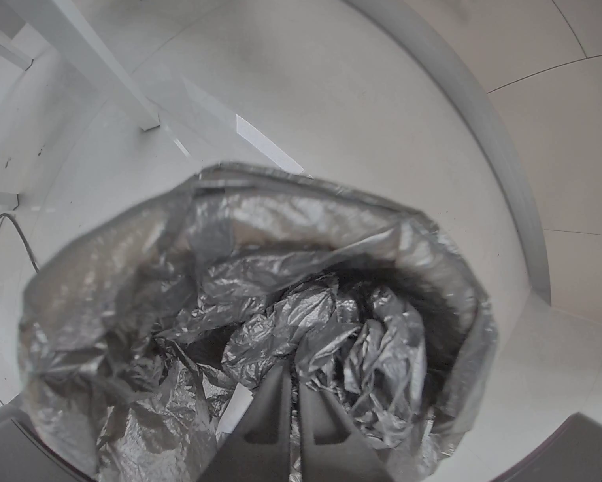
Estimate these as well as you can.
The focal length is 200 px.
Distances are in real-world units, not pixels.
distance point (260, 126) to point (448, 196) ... 38 centimetres.
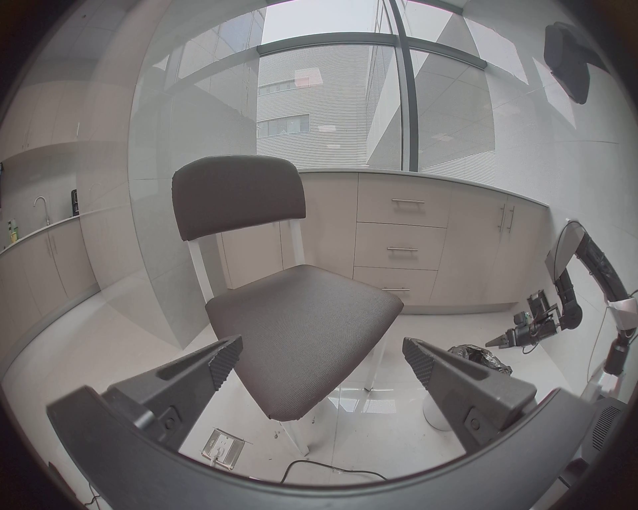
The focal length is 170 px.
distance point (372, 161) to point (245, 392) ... 150 centimetres.
